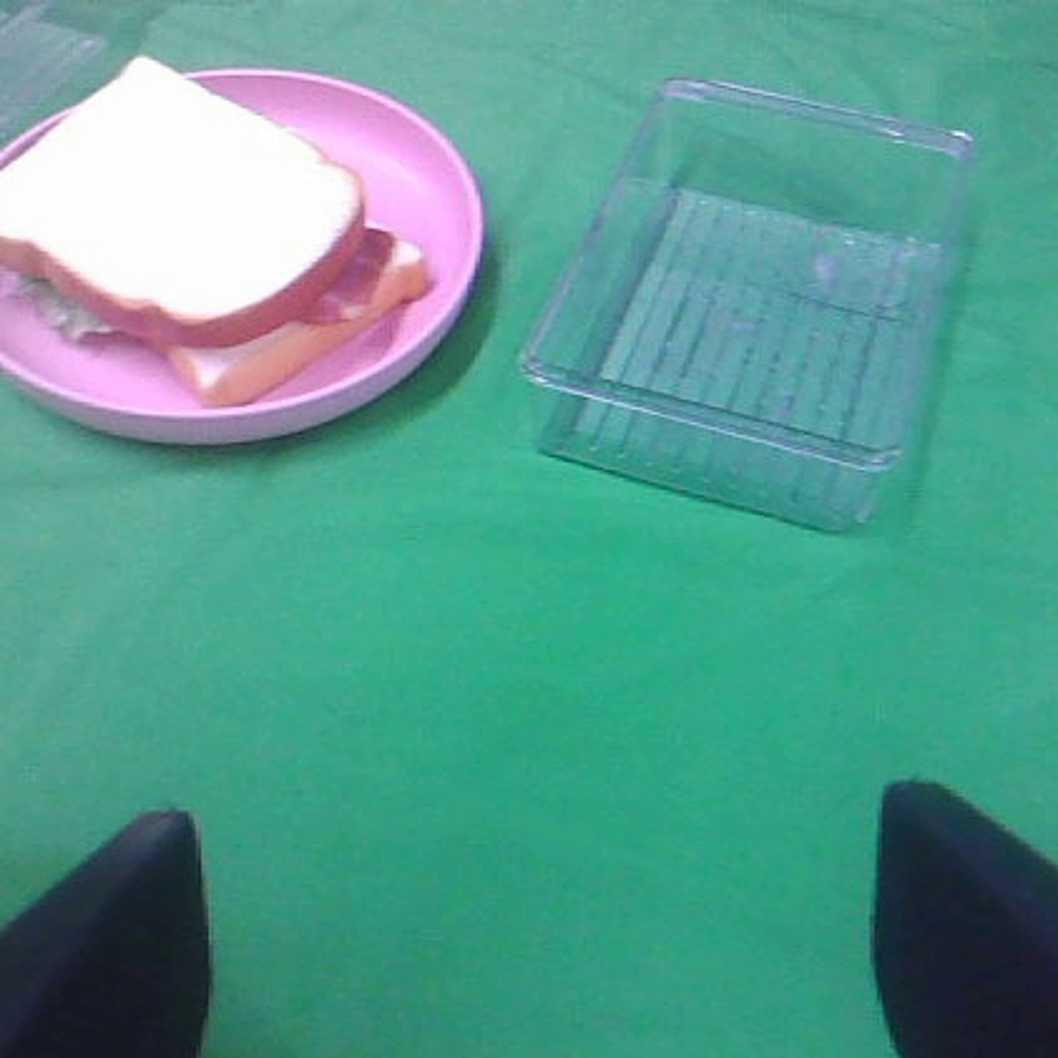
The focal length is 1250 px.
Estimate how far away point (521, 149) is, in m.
0.58
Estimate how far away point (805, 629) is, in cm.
42.1
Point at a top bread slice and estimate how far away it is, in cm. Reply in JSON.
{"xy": [167, 207], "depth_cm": 48.0}
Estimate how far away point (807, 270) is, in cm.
53.3
